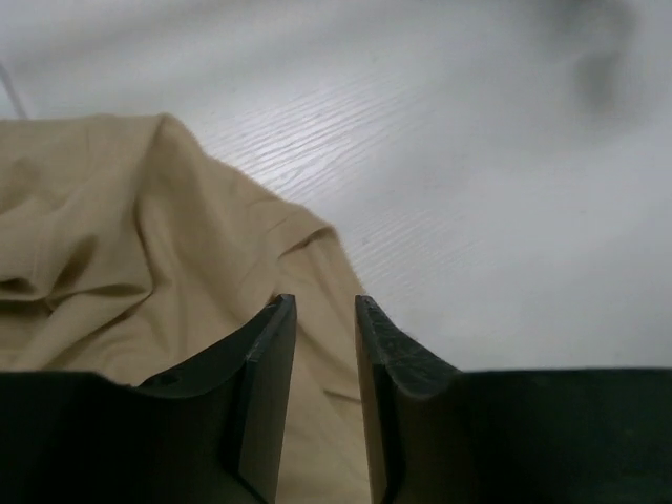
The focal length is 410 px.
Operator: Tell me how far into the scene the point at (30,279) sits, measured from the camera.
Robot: Its depth is about 179 mm.
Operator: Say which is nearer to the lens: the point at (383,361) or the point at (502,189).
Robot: The closer one is the point at (383,361).
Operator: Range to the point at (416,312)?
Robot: Close to 275 mm.
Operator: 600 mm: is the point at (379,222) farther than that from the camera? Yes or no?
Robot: no
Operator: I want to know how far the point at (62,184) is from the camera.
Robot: Somewhere near 194 mm.
